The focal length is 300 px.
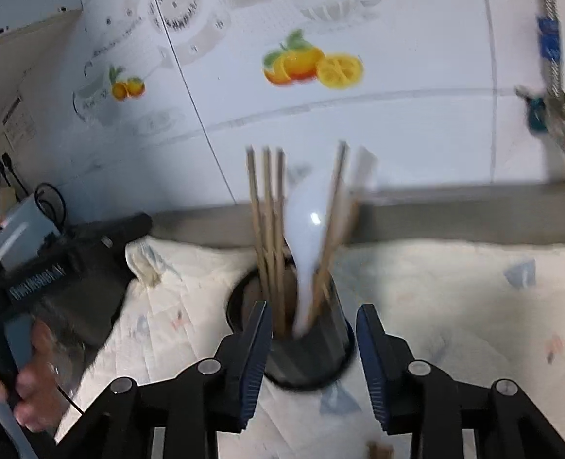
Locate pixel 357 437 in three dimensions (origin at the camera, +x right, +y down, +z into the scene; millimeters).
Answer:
(66, 200, 229)

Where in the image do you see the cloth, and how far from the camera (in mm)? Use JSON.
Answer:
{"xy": [505, 314], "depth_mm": 258}

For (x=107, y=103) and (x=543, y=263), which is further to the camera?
(x=107, y=103)

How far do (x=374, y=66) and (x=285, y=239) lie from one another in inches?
7.55

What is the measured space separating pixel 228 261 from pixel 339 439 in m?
0.290

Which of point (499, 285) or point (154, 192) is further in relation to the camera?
point (154, 192)

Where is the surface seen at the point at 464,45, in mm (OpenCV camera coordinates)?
(163, -173, 199)

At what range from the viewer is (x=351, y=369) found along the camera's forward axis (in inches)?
11.37

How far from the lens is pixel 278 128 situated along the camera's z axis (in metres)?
0.320

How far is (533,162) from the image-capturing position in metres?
0.242

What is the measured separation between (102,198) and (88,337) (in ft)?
0.843

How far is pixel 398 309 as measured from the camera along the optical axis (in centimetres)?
32.4

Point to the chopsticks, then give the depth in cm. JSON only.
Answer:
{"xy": [268, 226], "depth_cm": 29.4}

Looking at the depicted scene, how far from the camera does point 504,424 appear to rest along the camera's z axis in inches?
1.72

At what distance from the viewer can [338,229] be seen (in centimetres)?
24.3

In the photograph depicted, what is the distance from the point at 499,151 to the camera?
0.252 metres

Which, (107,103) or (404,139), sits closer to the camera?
(404,139)

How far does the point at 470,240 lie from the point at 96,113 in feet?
1.809

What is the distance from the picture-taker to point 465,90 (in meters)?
0.227
